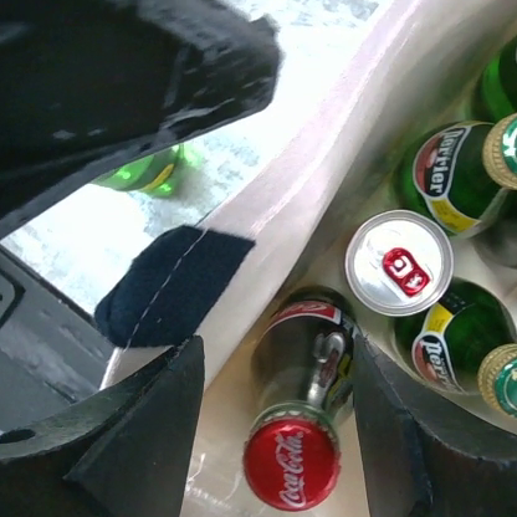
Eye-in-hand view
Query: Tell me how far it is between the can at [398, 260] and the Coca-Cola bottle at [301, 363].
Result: 3.0 inches
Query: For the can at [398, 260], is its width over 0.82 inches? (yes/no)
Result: yes
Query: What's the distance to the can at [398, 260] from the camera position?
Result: 9.3 inches
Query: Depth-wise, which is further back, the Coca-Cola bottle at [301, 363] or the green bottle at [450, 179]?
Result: the green bottle
